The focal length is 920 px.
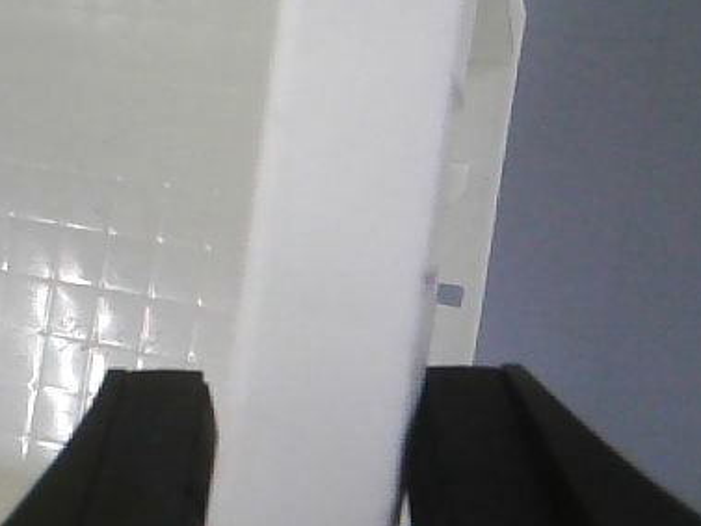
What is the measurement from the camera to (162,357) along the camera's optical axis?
0.333m

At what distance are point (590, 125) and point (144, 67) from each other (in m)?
0.853

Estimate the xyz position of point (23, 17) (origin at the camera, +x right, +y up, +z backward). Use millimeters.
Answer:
(-120, 90, -327)

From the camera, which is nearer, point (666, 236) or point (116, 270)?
point (116, 270)

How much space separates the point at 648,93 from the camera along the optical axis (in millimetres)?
1053

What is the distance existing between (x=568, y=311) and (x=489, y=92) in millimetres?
921

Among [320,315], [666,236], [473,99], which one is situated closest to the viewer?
[320,315]

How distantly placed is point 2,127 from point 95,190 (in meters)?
0.042

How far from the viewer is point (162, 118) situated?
325 millimetres

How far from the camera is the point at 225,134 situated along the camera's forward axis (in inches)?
12.76

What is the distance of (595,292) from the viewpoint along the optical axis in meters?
1.151

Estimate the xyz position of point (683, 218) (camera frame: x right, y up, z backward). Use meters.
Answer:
(0.420, 0.058, -1.188)

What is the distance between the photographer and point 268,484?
89 millimetres

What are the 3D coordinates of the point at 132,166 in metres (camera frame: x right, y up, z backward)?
(-0.078, 0.035, -0.326)

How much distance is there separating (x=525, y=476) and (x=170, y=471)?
0.036m

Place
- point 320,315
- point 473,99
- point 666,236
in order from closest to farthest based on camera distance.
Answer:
1. point 320,315
2. point 473,99
3. point 666,236

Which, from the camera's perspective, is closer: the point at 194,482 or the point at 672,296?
the point at 194,482

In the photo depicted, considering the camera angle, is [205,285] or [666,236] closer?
[205,285]

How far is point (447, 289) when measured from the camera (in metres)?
0.253

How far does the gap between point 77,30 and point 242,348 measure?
26.9cm

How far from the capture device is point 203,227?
1.073 feet

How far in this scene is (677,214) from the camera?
1.186m

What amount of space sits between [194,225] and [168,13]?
77mm
